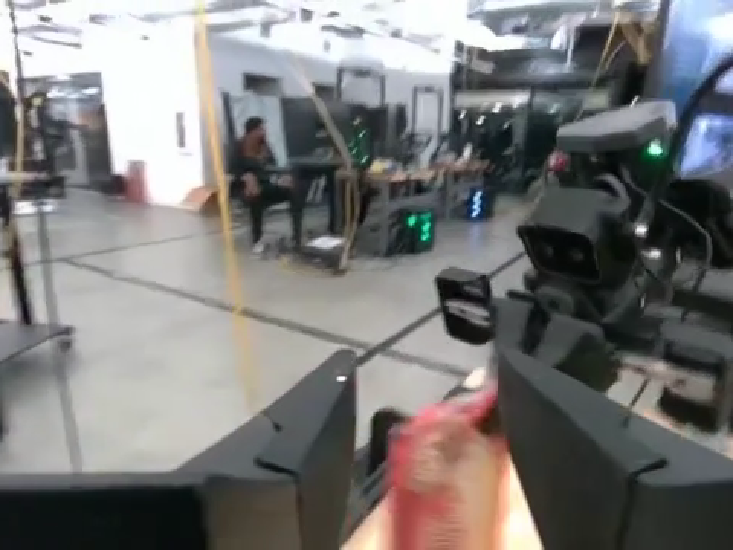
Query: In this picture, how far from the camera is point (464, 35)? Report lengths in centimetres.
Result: approx. 579.9 centimetres
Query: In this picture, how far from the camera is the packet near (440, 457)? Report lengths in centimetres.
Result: approx. 25.1 centimetres
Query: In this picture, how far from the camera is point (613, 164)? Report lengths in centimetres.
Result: approx. 29.0 centimetres
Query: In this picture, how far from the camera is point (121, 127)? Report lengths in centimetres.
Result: approx. 646.8 centimetres
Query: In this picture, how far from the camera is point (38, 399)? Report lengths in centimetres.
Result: approx. 239.8 centimetres
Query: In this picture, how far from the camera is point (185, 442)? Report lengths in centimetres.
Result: approx. 209.0 centimetres
